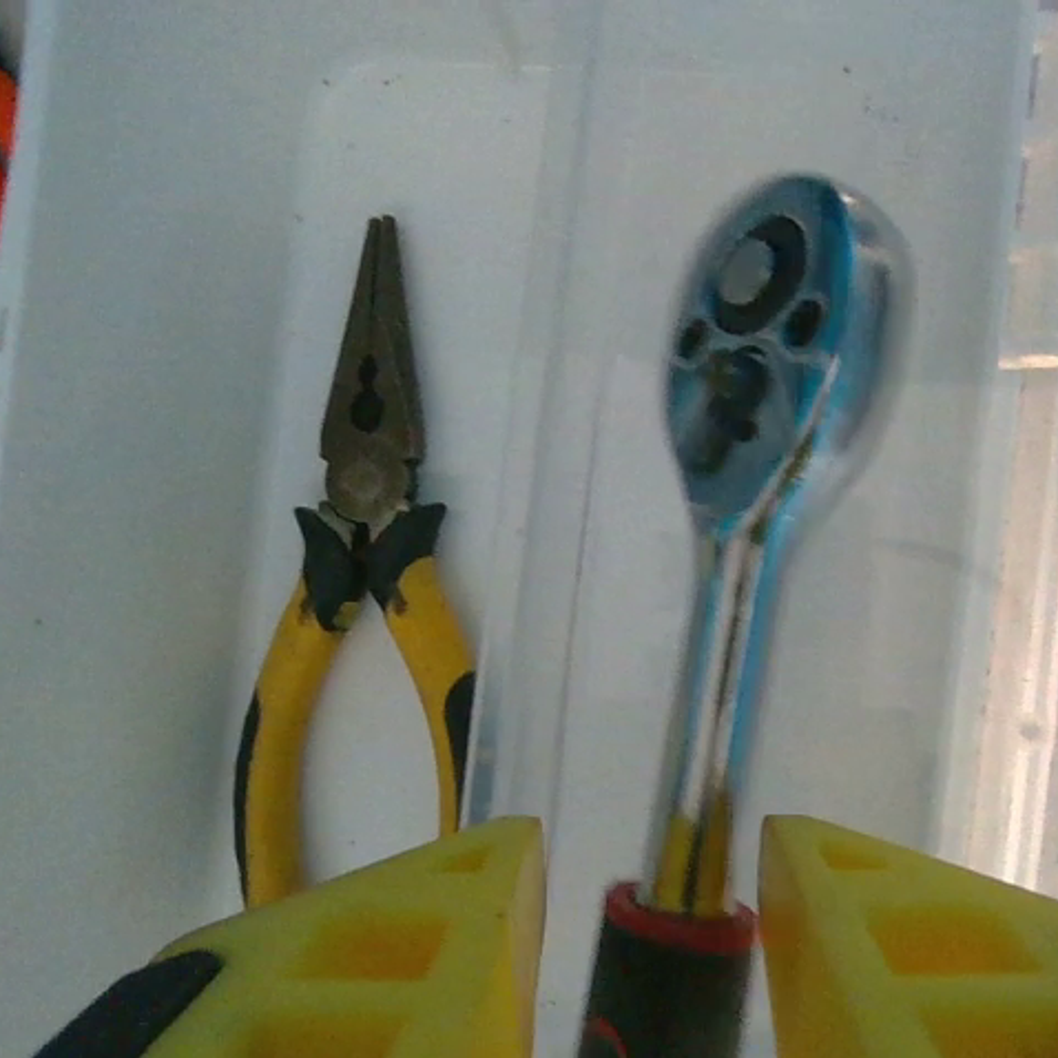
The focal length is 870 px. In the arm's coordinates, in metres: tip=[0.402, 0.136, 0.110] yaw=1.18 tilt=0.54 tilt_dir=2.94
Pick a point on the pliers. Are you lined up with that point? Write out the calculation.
Pliers: at (366, 536)
Going straight down, the gripper lands at: (659, 841)
Gap right in the image ≈ -0.070 m
Gap up in the image ≈ 0.042 m
Image right, in the arm's axes = (cos(yaw), sin(yaw)) = (cos(1.18), sin(1.18)) = (0.381, 0.925)
Image up, in the arm's axes = (-sin(yaw), cos(yaw)) = (-0.925, 0.381)
Move = gap right · image right + gap up · image up = -0.070 · (0.381, 0.925) + 0.042 · (-0.925, 0.381) = (-0.066, -0.049) m
Target = tip + move = (0.402, 0.136) + (-0.066, -0.049) = (0.336, 0.087) m
Distance to move = √((-0.066)² + (-0.049)²) = 0.082 m
Lined up (within 0.02 m)? 0.082 ≥ 0.02, so no
